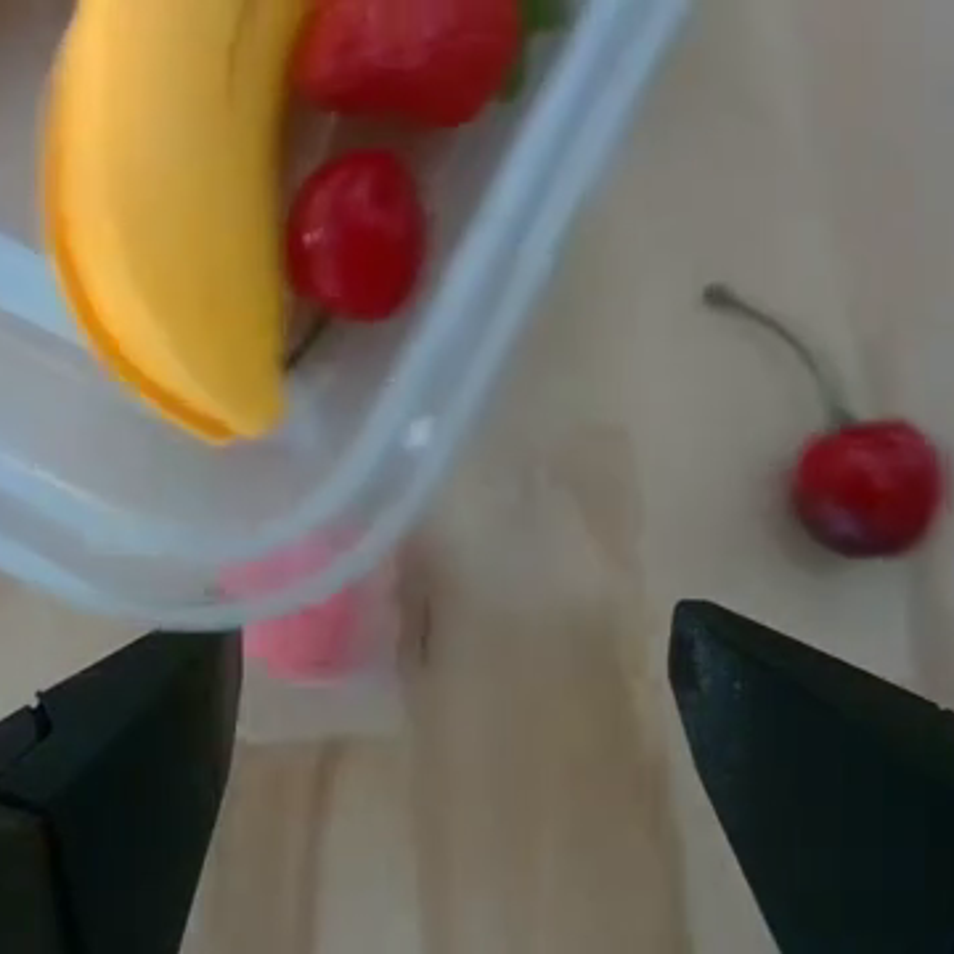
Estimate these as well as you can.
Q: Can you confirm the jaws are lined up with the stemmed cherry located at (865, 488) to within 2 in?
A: No
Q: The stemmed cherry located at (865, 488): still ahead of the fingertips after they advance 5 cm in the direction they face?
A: No
